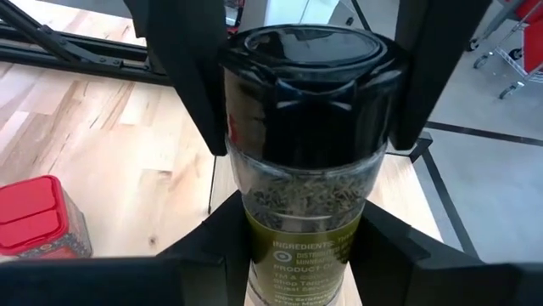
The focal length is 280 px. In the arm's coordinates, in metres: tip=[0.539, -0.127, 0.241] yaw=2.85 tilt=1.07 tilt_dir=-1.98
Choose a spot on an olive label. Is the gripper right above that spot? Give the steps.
Olive label: pixel (263, 255)
Where the gripper would land: (300, 202)
Offset right in the picture ≈ -0.015 m
Offset up in the picture ≈ -0.024 m
Picture right, in the arm's axes = (cos(yaw), sin(yaw)) = (cos(2.85), sin(2.85)) = (-0.958, 0.287)
Picture up, in the arm's axes = (-sin(yaw), cos(yaw)) = (-0.287, -0.958)
Move = offset right × picture right + offset up × picture up = -0.015 × (-0.958, 0.287) + (-0.024) × (-0.287, -0.958) = (0.021, 0.019) m
New position = tip + move = (0.539, -0.127) + (0.021, 0.019) = (0.560, -0.108) m
Length of the move = √(0.021² + 0.019²) = 0.028 m
Lined up (within 0.02 m)? 0.028 ≥ 0.02, so no
